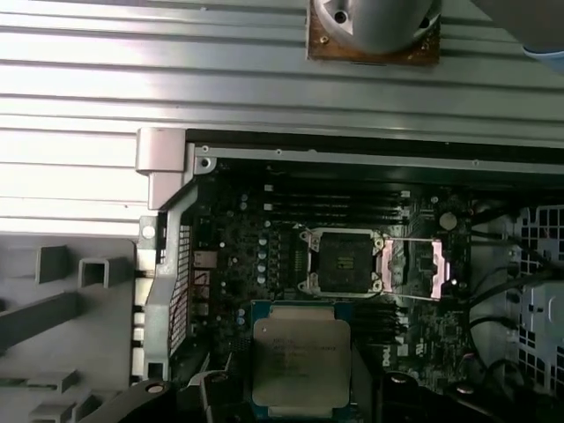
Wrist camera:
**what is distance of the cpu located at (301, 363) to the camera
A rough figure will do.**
6 inches

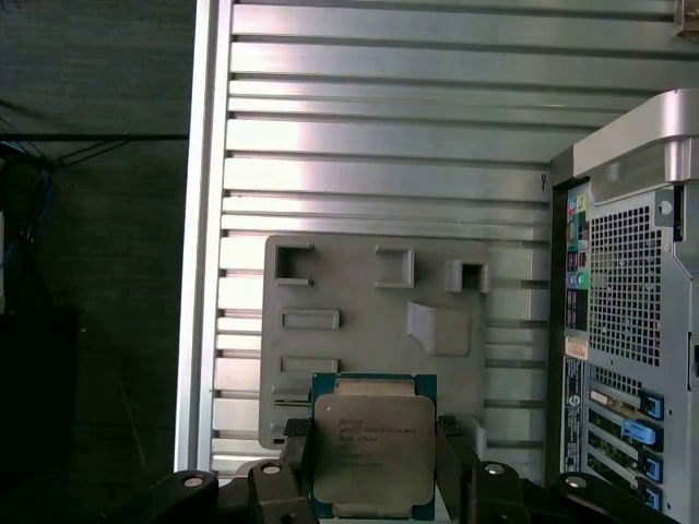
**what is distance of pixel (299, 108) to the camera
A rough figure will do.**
17 inches

